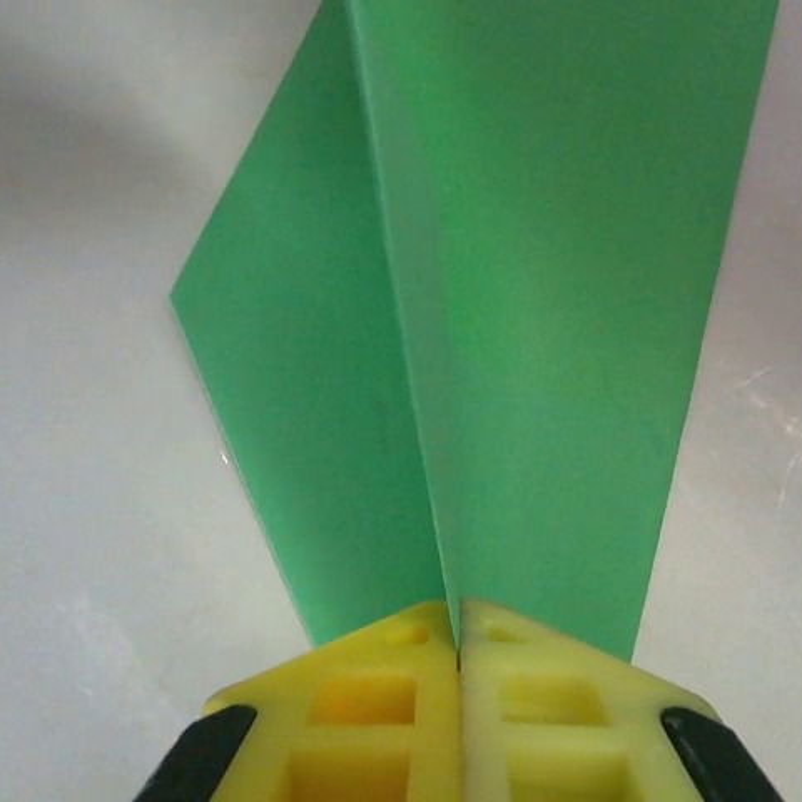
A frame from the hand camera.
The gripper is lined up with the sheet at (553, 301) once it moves 1.7 centimetres right and 3.5 centimetres up.
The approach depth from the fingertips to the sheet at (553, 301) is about 4.6 centimetres.
